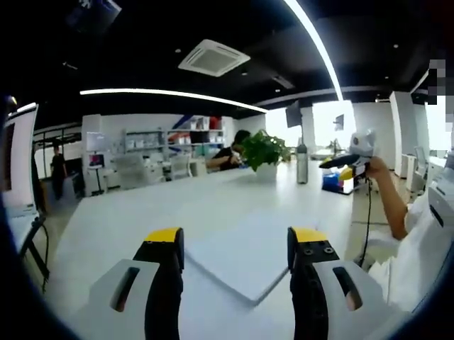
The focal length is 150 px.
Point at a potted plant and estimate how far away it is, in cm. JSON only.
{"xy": [265, 150], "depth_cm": 89.1}
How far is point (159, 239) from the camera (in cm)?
8.3
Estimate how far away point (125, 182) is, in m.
1.44
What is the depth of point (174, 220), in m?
0.48
